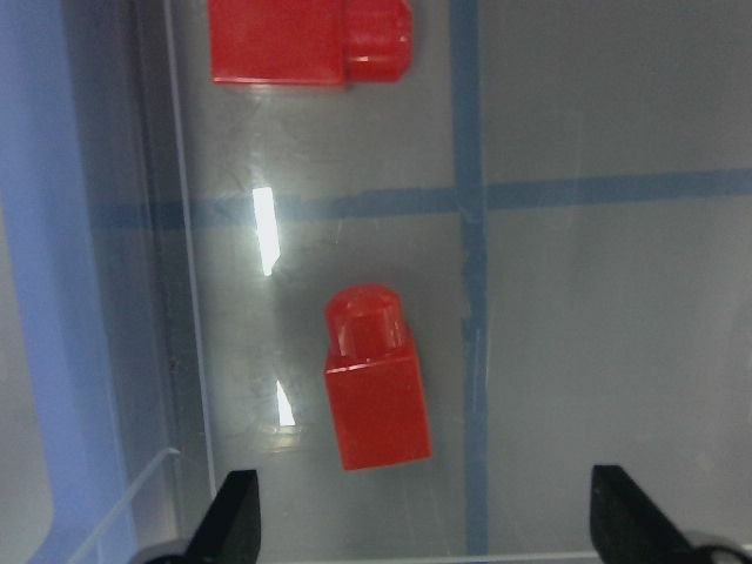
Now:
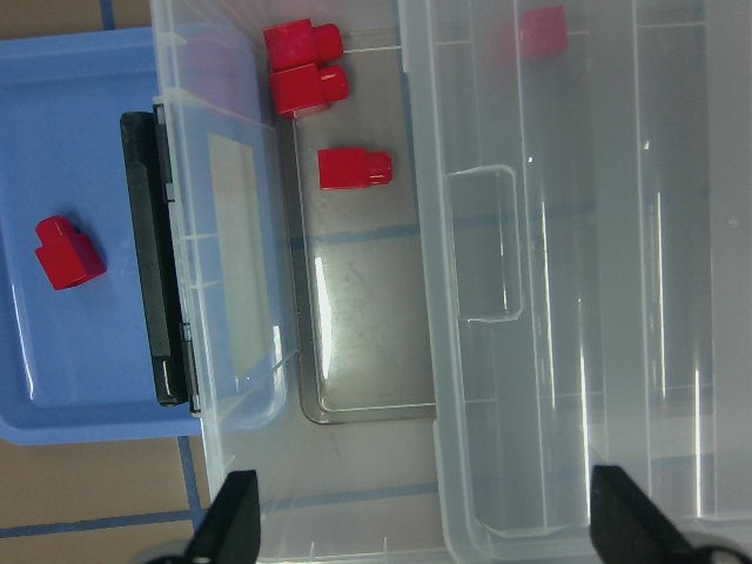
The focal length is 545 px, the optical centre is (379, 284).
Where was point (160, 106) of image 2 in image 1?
out of view
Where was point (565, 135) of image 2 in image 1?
out of view
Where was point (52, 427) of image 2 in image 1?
out of view
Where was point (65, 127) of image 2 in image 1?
out of view
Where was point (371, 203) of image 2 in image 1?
[351, 132]
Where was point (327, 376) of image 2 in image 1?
hidden
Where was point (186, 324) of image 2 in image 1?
out of view
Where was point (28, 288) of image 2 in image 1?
out of view
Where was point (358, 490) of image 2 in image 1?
out of view
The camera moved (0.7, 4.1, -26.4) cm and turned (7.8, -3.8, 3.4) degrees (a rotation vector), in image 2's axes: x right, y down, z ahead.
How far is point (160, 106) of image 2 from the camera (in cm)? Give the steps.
Match in image 1: out of view, so can't triangulate
Depth ≈ 29.8 cm
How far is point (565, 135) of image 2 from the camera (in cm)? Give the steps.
Match in image 1: out of view, so can't triangulate
Depth ≈ 45.0 cm
